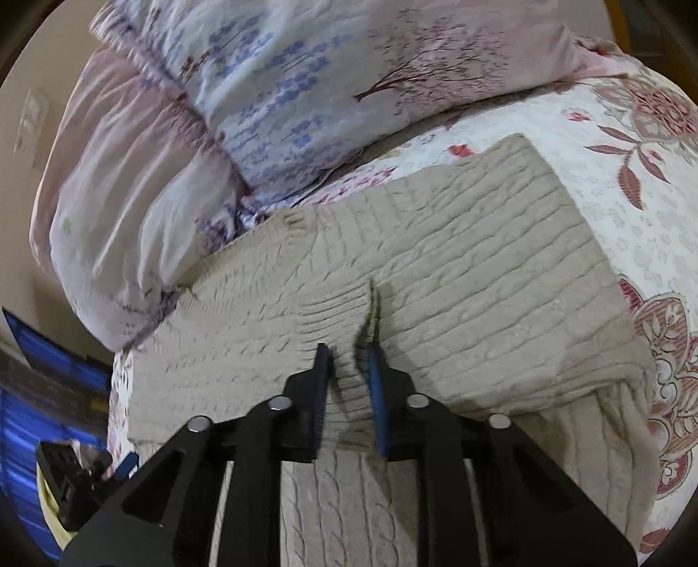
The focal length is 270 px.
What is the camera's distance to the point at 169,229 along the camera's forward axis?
243 millimetres

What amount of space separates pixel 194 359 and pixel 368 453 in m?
0.209

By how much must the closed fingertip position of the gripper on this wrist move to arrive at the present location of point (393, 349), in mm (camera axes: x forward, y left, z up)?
(1, -21, 4)

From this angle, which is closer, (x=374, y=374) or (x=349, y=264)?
(x=374, y=374)

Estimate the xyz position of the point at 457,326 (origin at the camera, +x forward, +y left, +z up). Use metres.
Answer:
(0.116, -0.050, -0.020)

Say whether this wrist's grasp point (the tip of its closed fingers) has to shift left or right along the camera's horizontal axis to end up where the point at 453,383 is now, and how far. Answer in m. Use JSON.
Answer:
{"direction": "right", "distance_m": 0.045}

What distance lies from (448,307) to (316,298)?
8.7 centimetres

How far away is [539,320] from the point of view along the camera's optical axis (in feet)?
0.307

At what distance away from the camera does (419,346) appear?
12.3 cm

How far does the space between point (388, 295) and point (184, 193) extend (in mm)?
236

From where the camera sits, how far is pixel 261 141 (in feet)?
0.698

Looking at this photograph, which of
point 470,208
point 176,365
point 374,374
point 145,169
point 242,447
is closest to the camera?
point 242,447

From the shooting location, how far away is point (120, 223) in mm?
224

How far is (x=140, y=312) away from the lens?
323 mm

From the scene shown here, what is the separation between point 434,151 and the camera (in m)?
0.195

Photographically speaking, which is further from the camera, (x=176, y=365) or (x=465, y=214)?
(x=176, y=365)

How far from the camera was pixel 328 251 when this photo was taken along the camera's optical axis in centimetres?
19.1

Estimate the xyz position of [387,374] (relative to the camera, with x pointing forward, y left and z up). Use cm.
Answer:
(9.5, -1.4, -3.3)

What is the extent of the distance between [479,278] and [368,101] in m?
0.169

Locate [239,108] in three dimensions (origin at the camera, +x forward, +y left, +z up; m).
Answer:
(0.188, 0.097, 0.156)

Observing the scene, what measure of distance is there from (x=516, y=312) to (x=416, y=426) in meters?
0.069

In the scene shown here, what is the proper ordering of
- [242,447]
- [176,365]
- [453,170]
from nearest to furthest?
[242,447], [453,170], [176,365]

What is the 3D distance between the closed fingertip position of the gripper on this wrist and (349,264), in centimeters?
6.5

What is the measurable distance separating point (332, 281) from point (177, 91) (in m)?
0.263

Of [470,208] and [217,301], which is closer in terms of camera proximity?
[470,208]

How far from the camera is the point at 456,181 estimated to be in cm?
15.3

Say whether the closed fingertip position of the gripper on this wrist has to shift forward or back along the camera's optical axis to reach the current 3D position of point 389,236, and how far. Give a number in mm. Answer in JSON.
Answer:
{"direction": "forward", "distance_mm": 36}
